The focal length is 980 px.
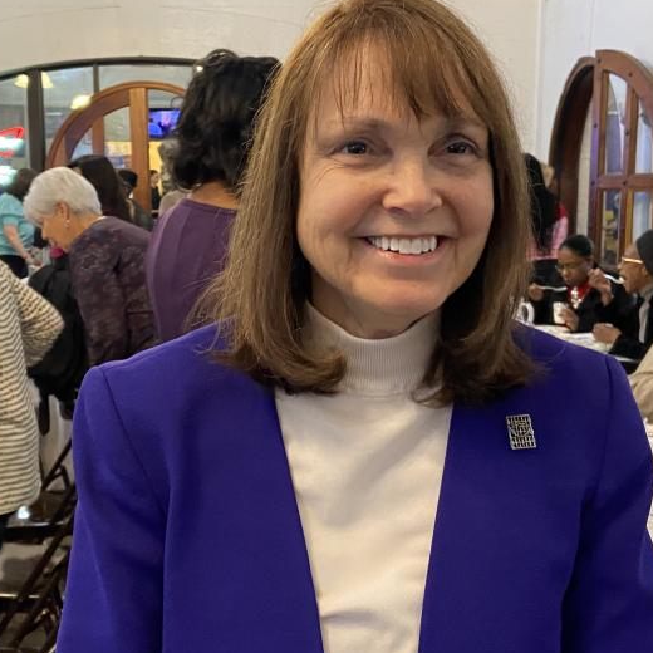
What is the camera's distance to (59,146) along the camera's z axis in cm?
925

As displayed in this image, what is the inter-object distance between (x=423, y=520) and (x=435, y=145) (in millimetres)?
354

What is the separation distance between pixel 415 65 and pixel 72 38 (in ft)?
27.8

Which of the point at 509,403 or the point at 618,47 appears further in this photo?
the point at 618,47

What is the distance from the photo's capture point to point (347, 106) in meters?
0.87

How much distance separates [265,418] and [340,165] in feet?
0.82

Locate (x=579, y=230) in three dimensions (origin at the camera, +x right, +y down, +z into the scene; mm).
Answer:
(1929, -734, 7586)

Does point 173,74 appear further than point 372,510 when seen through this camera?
Yes

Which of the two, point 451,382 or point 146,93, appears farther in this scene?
point 146,93

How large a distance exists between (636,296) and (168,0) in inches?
217

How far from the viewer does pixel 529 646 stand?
90 centimetres

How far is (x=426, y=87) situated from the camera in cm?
86

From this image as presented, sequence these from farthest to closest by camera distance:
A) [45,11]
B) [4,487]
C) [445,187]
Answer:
[45,11]
[4,487]
[445,187]

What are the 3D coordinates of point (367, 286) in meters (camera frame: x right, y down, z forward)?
(0.04, -0.04, 0.90)

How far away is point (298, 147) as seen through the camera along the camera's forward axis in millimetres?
915

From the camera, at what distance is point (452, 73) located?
34.3 inches

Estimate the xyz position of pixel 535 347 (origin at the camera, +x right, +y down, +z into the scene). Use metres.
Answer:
(0.21, 0.02, 1.02)

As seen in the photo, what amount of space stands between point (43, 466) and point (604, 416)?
12.0 feet

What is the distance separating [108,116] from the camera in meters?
9.36

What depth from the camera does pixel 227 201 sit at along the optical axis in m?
2.00

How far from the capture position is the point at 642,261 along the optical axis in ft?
14.4

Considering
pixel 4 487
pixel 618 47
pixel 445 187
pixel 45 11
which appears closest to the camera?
pixel 445 187

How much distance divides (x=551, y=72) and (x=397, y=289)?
7595mm
